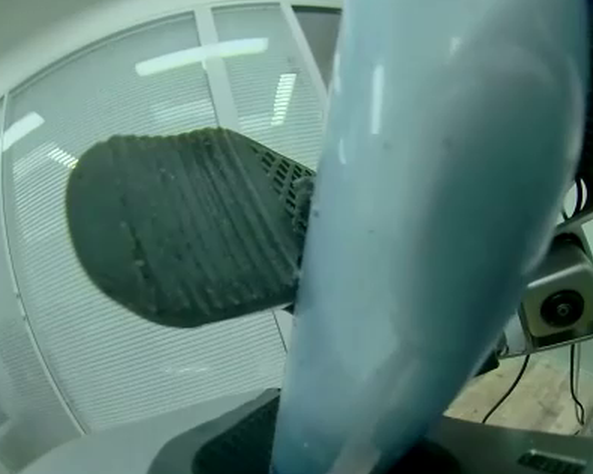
> Please tell me the depth of point (106,391) as seen from the camera.
approx. 29.1 inches
> Guess how far point (151,115) is from the lens.
approx. 36.0 inches
> Compute the depth of point (253,101) in camera coordinates.
approx. 40.0 inches
> 72 inches: is point (316,74) farther than that from the camera?
no
